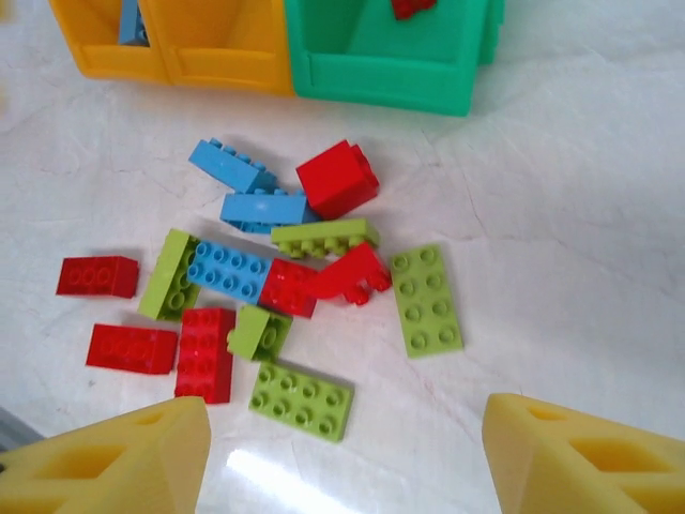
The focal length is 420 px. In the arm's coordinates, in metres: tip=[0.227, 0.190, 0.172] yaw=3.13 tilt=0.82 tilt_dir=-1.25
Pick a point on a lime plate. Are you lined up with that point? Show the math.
Lime plate: pixel (302, 402)
Where the gripper would land if lowered vertically: (439, 401)
Gap right in the image ≈ -0.081 m
Gap up in the image ≈ 0.000 m
Image right, in the arm's axes = (cos(yaw), sin(yaw)) = (cos(3.13), sin(3.13)) = (-1.000, 0.012)
Image up, in the arm's axes = (-sin(yaw), cos(yaw)) = (-0.012, -1.000)
Move = gap right × image right + gap up × image up = -0.081 × (-1.000, 0.012) + 0.000 × (-0.012, -1.000) = (0.081, -0.001) m
New position = tip + move = (0.227, 0.190) + (0.081, -0.001) = (0.308, 0.189) m
Length of the move = √(0.081² + (-0.001)²) = 0.081 m
Lined up (within 0.02 m)? 0.081 ≥ 0.02, so no
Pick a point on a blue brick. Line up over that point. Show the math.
Blue brick: pixel (132, 21)
Where the gripper would land if lowered vertically: (439, 401)
Gap right in the image ≈ -0.243 m
Gap up in the image ≈ 0.325 m
Image right, in the arm's axes = (cos(yaw), sin(yaw)) = (cos(3.13), sin(3.13)) = (-1.000, 0.012)
Image up, in the arm's axes = (-sin(yaw), cos(yaw)) = (-0.012, -1.000)
Move = gap right × image right + gap up × image up = -0.243 × (-1.000, 0.012) + 0.325 × (-0.012, -1.000) = (0.239, -0.328) m
New position = tip + move = (0.227, 0.190) + (0.239, -0.328) = (0.466, -0.138) m
Length of the move = √(0.239² + (-0.328)²) = 0.406 m
Lined up to begin with (within 0.02 m)? 0.406 ≥ 0.02, so no
